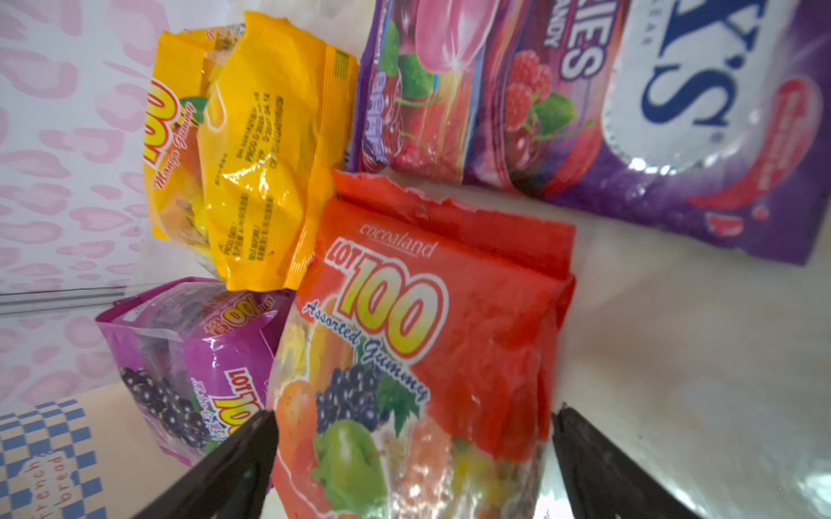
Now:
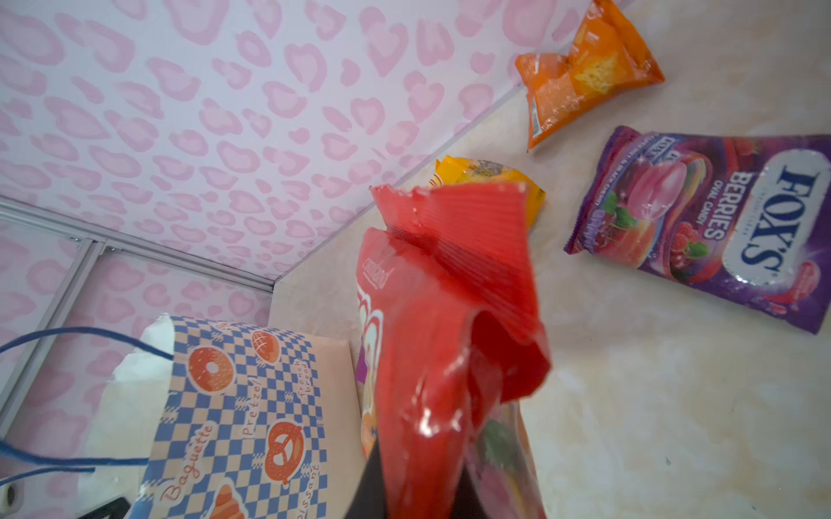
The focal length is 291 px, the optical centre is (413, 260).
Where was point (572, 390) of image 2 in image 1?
hidden
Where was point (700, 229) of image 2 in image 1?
[554, 58]
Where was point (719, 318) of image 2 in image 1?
[608, 255]
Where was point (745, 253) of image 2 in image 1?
[650, 96]
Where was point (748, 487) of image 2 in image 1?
out of view
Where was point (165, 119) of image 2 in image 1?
out of view
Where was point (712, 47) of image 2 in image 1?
out of view
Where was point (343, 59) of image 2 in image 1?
out of view
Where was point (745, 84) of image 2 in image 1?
out of view
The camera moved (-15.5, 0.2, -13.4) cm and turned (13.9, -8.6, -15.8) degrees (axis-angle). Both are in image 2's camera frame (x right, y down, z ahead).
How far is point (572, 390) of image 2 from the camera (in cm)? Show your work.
Match in image 1: hidden, so can't triangulate
Depth ≈ 27.6 cm
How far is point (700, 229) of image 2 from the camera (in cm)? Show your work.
Match in image 1: (554, 58)
Lens distortion: small, but non-square pixels can throw off triangulation
Depth ≈ 22.9 cm
